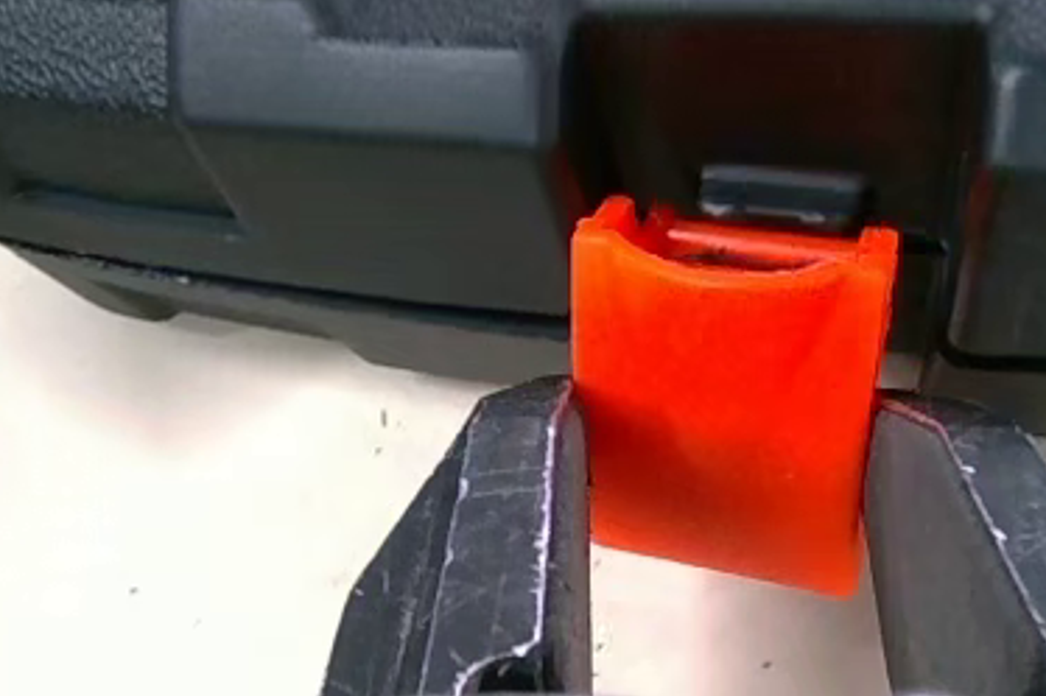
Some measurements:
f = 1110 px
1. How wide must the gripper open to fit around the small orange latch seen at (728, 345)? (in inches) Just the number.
1.1
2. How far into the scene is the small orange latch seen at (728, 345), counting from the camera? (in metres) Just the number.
0.096
